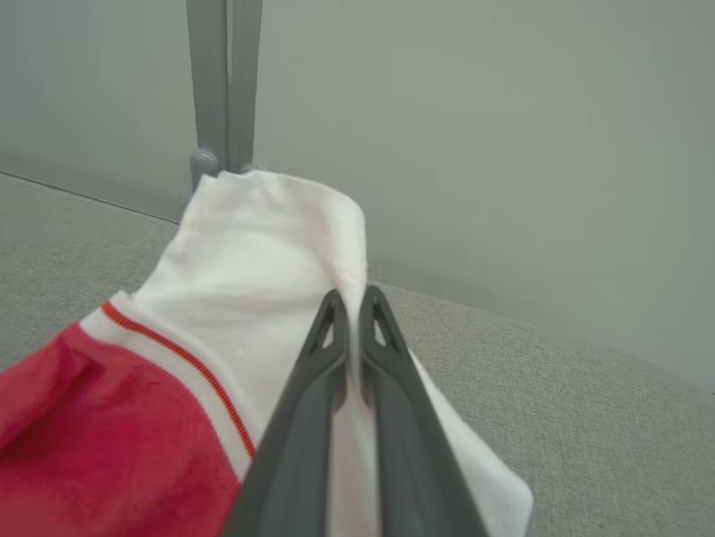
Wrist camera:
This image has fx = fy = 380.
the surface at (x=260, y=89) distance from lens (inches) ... 15.9
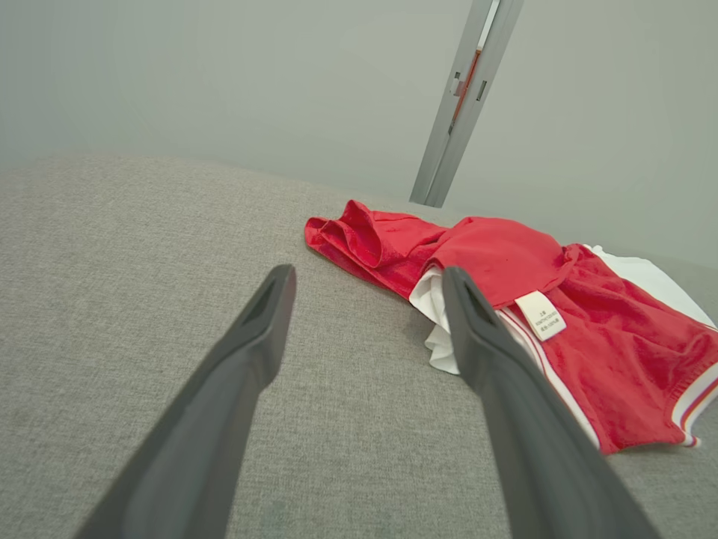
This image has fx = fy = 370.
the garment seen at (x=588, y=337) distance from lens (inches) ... 10.6
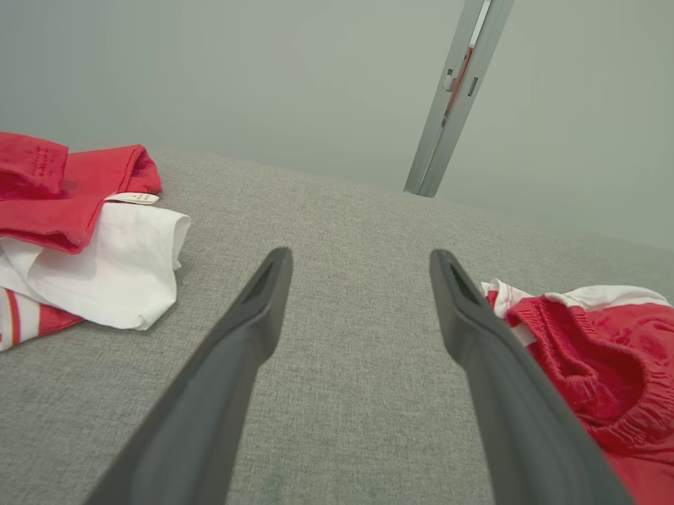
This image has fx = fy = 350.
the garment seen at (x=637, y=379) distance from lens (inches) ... 7.0
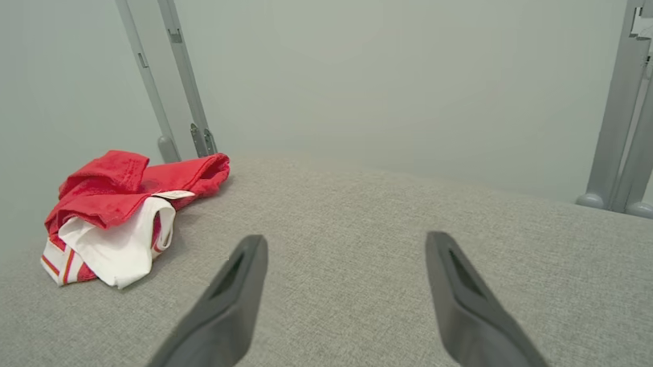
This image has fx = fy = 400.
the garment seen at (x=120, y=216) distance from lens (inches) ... 14.0
